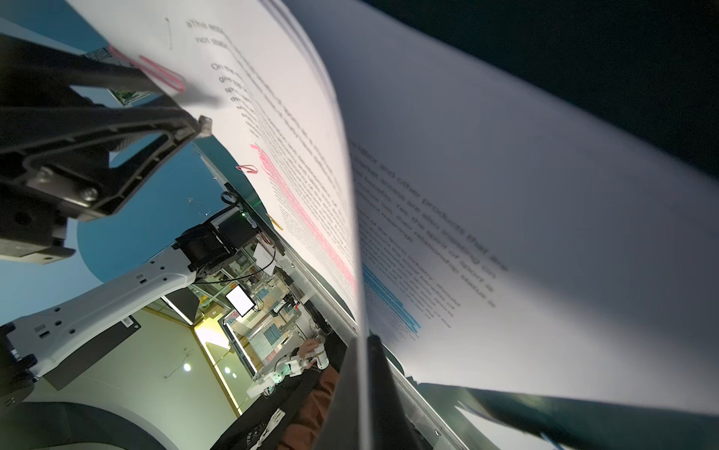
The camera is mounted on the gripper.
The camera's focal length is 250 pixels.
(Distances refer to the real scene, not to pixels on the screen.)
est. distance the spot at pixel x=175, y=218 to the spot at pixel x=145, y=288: 429 mm
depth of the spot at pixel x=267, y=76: 82 mm
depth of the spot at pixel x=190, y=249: 468 mm
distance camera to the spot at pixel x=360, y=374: 72 mm
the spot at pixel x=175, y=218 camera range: 766 mm
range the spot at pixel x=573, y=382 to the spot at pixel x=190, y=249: 547 mm
